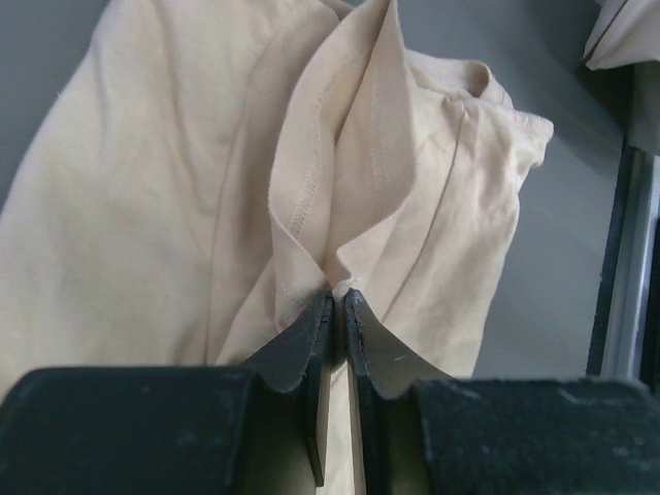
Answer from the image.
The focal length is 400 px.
what's the gap in depth from the spot at (84, 358) to the spot at (609, 318)
Answer:
5.8 in
What's the 3D distance the spot at (372, 455) to the spot at (452, 277)?
Answer:
6.6 in
Which object, the spot at (372, 455) or the spot at (524, 329), has more distance to the camera?
Answer:
the spot at (524, 329)
How far into the scene is the spot at (452, 277), counting from the camera?
Answer:
8.6 in
What is the true 3D distance from the spot at (84, 358) to the spot at (609, 318)?
Answer:
12.7 in
What's the camera depth reading for the spot at (38, 108)?
Answer:
6.3 in
Find the real distance, not the image one, between the spot at (220, 438) and the spot at (38, 108).
Answer:
7.2 in
